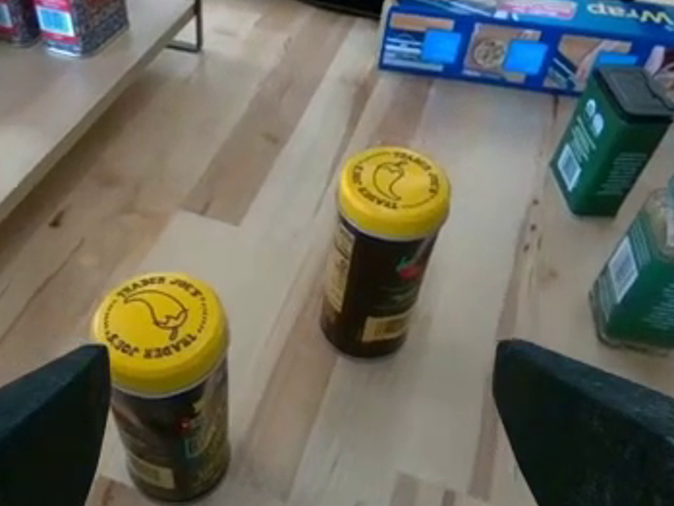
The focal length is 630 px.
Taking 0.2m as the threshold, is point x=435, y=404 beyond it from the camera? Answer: Yes.
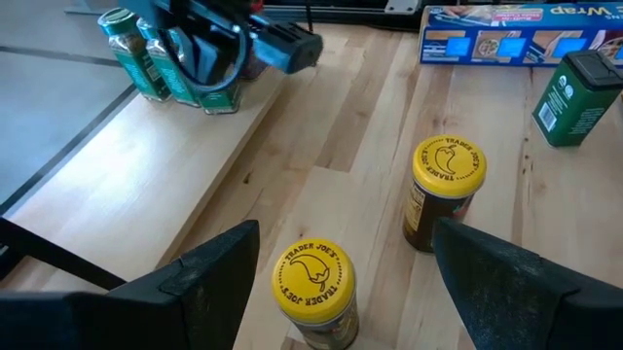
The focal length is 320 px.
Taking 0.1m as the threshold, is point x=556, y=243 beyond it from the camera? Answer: Yes.
